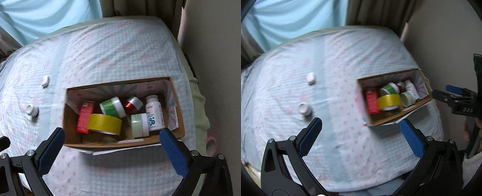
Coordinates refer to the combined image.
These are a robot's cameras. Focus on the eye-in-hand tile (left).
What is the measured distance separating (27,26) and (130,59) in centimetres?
109.6

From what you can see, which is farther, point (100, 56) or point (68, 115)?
point (100, 56)

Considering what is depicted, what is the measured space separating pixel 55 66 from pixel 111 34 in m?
0.32

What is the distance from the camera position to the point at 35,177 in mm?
39

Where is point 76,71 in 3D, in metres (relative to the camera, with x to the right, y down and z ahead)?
(-0.183, -0.111, 0.437)

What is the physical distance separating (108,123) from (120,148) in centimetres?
7.6

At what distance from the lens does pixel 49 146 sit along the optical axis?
6.8 cm

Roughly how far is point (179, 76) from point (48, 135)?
1.793 ft

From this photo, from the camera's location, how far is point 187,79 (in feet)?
1.23

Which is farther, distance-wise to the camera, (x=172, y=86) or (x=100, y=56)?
(x=100, y=56)

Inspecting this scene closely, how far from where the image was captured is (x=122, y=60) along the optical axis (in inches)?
17.16

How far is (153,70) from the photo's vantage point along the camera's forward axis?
411 millimetres

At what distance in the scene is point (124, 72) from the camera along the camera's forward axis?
16.37 inches

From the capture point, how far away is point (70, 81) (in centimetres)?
42.2

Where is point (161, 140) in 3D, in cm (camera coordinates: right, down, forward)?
(4.3, 4.4, 10.6)

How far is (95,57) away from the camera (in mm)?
453

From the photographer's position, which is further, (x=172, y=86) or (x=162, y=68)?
(x=162, y=68)

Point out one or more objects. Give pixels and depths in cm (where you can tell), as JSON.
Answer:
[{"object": "open cardboard box", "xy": [175, 89]}, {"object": "round white jar", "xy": [32, 110], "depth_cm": 35.1}, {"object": "bed", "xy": [111, 49], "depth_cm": 46.5}, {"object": "small flat white case", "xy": [45, 81], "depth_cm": 42.6}, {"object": "red carton", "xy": [85, 116], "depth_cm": 32.4}, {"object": "pale green jar", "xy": [139, 125], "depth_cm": 29.0}]
